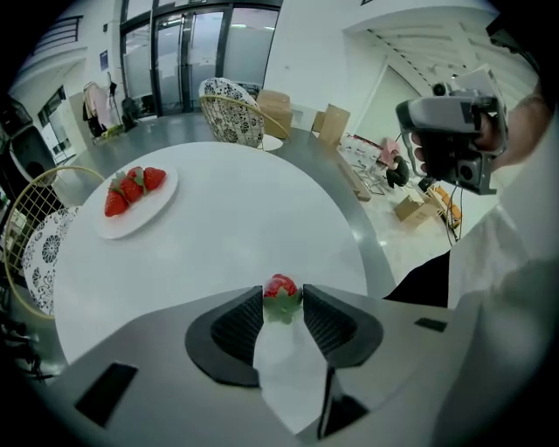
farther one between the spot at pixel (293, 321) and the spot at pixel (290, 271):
The spot at pixel (290, 271).
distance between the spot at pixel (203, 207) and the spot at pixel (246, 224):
6.3 centimetres.
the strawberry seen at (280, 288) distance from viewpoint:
11.2 centimetres.
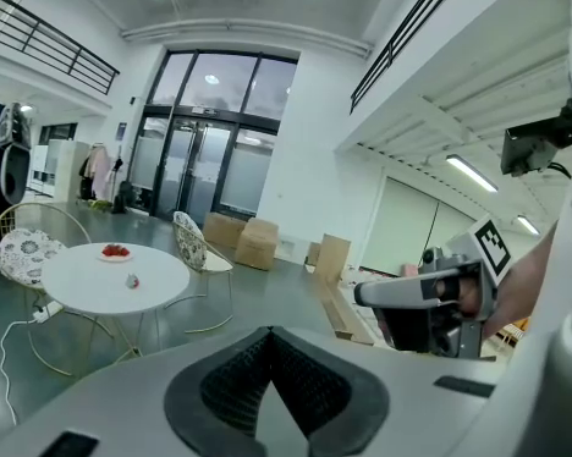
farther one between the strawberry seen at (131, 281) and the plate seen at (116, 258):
The plate.
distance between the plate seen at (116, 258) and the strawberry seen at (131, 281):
19.9 centimetres.
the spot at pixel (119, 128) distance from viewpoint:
319.3 centimetres.
